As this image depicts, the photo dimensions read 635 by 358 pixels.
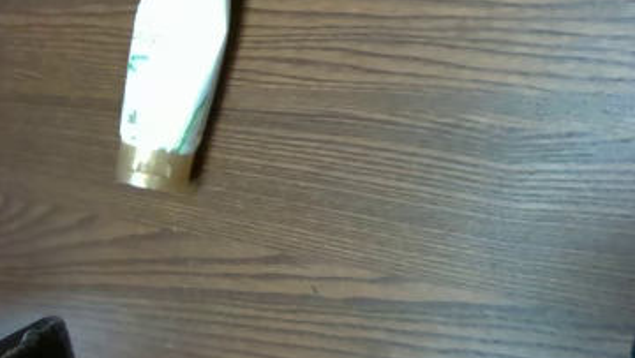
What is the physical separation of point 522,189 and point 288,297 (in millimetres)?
162

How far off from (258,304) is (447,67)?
19.4cm

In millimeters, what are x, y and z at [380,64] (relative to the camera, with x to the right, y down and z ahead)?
(38, -68, 334)

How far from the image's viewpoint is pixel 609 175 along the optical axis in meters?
0.275

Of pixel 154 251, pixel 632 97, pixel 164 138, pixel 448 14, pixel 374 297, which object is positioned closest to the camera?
pixel 632 97

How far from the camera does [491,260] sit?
1.005ft

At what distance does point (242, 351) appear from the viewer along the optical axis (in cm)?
39.2

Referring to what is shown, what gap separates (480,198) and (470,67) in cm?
7.2

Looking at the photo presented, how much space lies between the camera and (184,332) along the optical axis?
416 millimetres

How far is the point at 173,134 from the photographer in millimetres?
372

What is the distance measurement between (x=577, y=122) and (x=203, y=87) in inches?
8.85

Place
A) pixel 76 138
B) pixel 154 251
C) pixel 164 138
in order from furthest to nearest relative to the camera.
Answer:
pixel 76 138
pixel 154 251
pixel 164 138

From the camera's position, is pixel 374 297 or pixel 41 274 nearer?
pixel 374 297

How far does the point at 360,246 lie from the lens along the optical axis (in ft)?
1.132

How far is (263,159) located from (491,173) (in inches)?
5.84

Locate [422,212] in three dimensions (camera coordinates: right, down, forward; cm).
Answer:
(6.0, 1.9, 32.5)

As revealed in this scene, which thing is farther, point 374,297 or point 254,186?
point 254,186

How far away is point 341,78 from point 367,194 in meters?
0.073

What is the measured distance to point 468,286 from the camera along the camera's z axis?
0.314 meters

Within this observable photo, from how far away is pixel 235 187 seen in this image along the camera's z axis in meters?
0.390

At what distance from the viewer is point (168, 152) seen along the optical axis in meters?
0.373

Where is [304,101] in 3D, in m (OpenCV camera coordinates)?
(-0.008, -0.049, 0.361)

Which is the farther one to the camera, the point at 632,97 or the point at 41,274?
the point at 41,274
